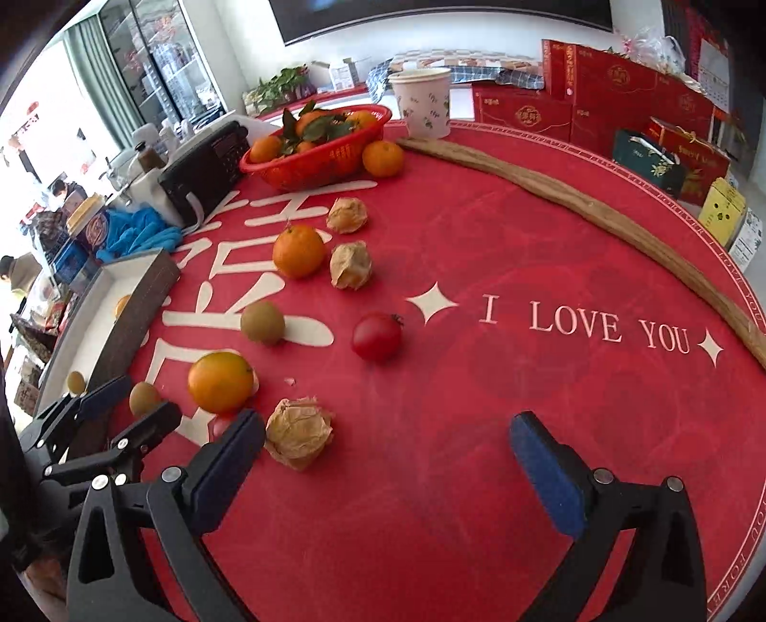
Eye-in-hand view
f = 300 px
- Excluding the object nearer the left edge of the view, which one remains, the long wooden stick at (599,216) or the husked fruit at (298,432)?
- the long wooden stick
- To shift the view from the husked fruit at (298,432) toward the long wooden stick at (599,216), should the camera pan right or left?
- right
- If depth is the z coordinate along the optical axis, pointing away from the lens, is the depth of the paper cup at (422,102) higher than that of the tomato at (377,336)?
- yes
